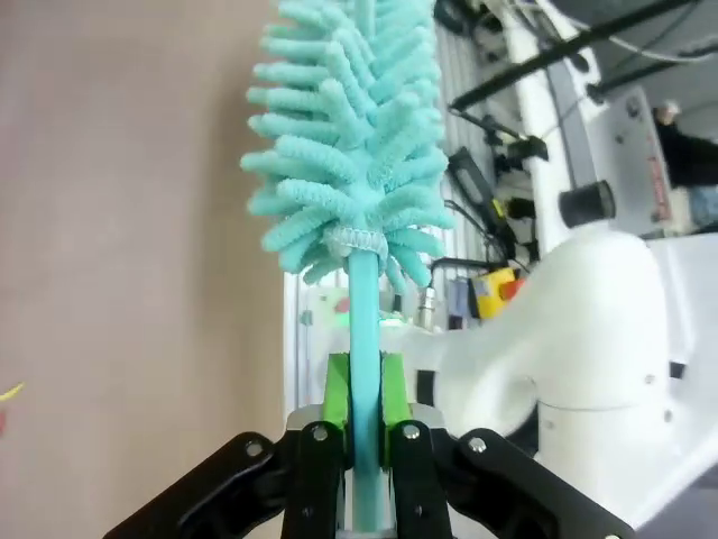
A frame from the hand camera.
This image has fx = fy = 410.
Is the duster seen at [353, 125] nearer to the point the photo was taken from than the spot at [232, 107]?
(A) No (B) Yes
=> (B) Yes
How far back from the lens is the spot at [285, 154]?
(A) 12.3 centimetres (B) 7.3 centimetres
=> (A) 12.3 centimetres
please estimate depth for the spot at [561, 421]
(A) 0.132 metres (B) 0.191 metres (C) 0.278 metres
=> (C) 0.278 metres
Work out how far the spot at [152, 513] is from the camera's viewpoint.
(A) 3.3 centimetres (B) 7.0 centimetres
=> (B) 7.0 centimetres
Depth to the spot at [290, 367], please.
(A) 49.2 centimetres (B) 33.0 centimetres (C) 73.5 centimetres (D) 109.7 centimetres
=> (A) 49.2 centimetres
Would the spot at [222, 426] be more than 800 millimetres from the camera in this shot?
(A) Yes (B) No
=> (B) No
